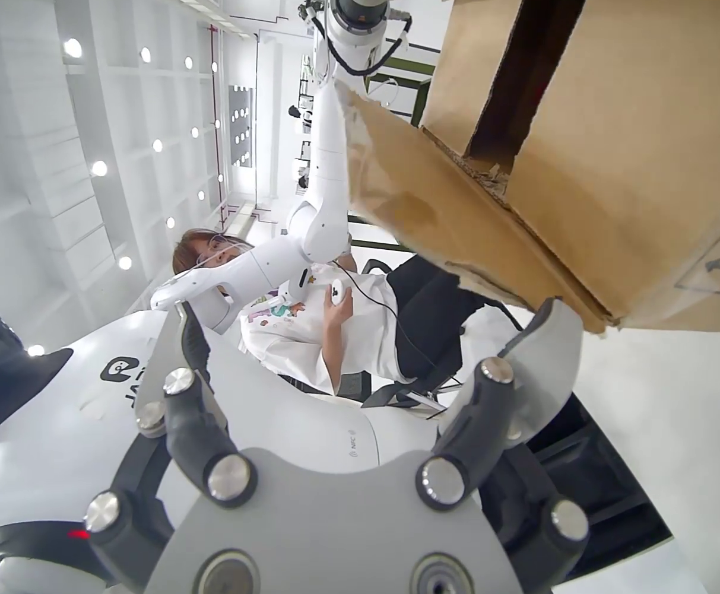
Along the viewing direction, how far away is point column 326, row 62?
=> About 37 cm
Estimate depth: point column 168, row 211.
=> About 536 cm
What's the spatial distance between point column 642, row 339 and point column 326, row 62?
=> About 48 cm
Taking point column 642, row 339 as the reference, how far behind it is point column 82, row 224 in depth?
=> About 351 cm
